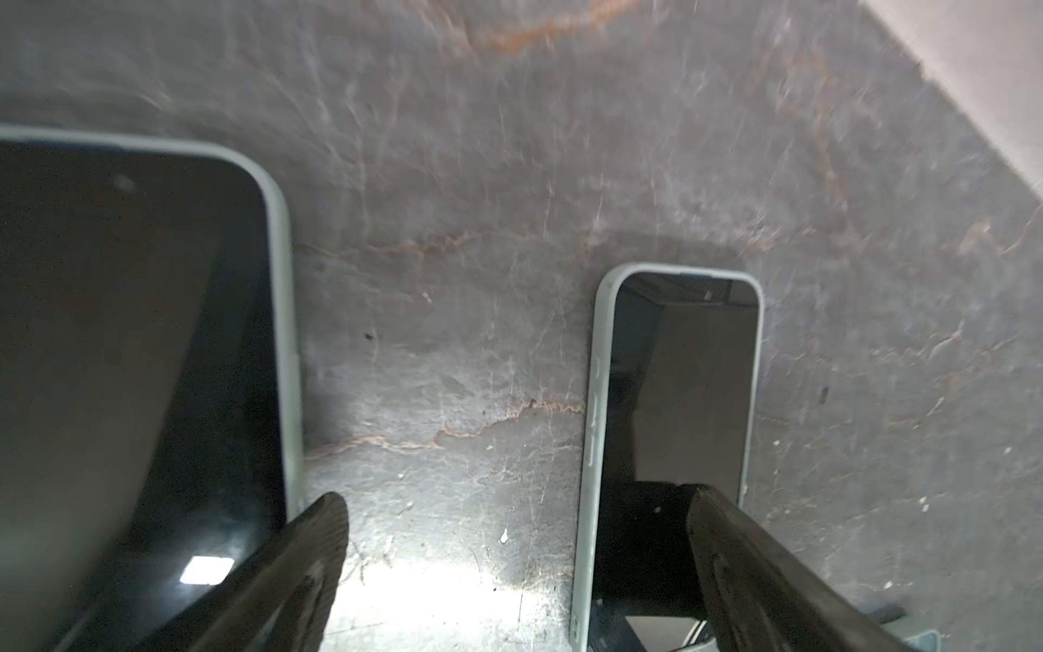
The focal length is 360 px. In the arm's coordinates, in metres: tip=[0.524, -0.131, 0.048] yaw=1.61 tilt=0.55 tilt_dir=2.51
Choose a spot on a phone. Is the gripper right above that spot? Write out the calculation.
Phone: pixel (675, 351)
Where the gripper would land: (482, 462)
Gap right in the picture ≈ 0.071 m
Gap up in the picture ≈ 0.034 m
Picture right, in the arm's axes = (cos(yaw), sin(yaw)) = (cos(1.61), sin(1.61)) = (-0.039, 0.999)
Picture up, in the arm's axes = (-sin(yaw), cos(yaw)) = (-0.999, -0.039)
Move = gap right · picture right + gap up · picture up = 0.071 · (-0.039, 0.999) + 0.034 · (-0.999, -0.039) = (-0.037, 0.070) m
Target = tip + move = (0.524, -0.131) + (-0.037, 0.070) = (0.487, -0.061) m
Distance to move = √((-0.037)² + 0.070²) = 0.079 m
Lined up (within 0.02 m)? 0.079 ≥ 0.02, so no
